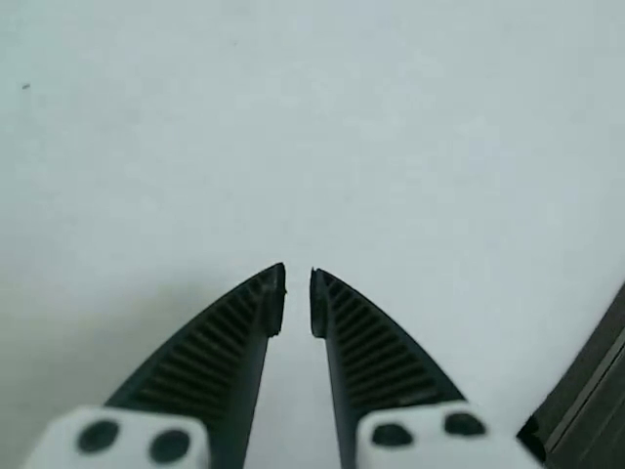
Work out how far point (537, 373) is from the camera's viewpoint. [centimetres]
About 24 centimetres
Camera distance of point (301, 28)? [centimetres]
About 20 centimetres
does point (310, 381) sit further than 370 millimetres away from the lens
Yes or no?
No
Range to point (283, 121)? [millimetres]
About 195 millimetres
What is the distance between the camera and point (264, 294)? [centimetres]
About 12 centimetres
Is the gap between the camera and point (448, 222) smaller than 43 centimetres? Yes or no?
Yes
